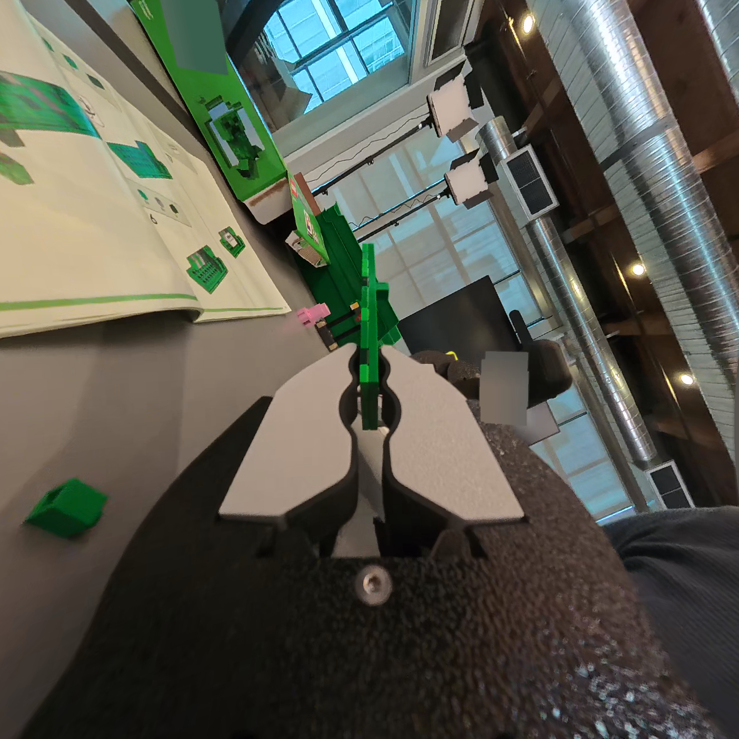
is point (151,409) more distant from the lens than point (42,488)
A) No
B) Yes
B
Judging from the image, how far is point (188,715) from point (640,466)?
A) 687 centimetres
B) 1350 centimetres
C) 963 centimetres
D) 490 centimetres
D
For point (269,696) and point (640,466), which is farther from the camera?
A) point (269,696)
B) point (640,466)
B
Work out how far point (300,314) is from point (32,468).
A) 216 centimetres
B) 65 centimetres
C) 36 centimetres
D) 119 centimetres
C
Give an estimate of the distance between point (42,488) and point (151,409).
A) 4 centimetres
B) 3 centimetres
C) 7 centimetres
A
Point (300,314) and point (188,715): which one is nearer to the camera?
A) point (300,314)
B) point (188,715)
B
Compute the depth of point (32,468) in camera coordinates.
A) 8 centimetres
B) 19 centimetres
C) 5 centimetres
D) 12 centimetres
A
